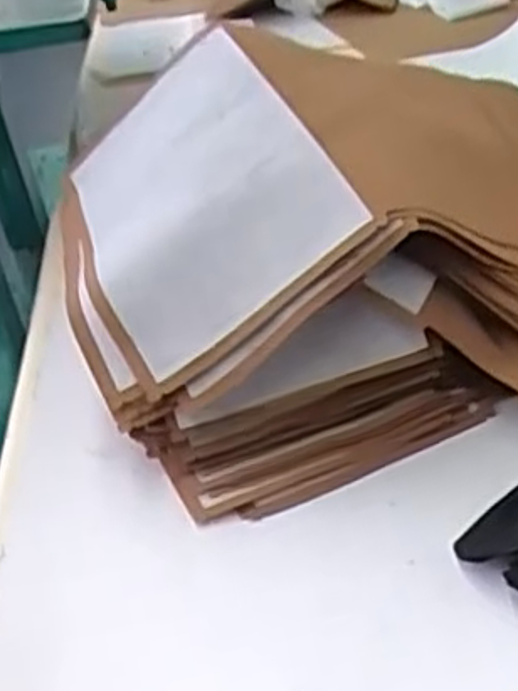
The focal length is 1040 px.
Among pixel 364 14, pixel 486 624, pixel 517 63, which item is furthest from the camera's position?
pixel 364 14

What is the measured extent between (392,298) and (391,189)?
1.80 inches

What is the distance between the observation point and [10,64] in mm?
931

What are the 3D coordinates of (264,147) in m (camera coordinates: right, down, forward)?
(0.003, -0.086, 0.453)

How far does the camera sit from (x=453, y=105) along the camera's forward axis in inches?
21.22

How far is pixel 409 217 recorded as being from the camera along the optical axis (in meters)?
0.411

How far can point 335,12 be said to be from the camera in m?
0.909

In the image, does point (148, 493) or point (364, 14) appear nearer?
point (148, 493)

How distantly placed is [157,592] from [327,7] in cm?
64.8

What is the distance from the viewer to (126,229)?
48.3 centimetres

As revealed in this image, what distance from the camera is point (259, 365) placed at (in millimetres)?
431

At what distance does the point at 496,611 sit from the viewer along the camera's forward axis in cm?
36.7

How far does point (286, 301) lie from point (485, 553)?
0.126 m

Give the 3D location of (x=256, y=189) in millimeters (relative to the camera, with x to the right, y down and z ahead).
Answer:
(-1, -66, 445)

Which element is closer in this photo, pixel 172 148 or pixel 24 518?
pixel 24 518

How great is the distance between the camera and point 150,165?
512 mm

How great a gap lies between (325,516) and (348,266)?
102 mm

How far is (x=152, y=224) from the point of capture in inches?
18.62

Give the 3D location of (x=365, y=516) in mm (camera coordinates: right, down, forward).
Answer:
(43, 69, 415)

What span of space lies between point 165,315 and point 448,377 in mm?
125

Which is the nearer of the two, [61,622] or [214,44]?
[61,622]

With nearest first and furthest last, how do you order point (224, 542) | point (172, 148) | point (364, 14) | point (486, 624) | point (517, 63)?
point (486, 624) → point (224, 542) → point (172, 148) → point (517, 63) → point (364, 14)

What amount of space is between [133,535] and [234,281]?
4.36 inches
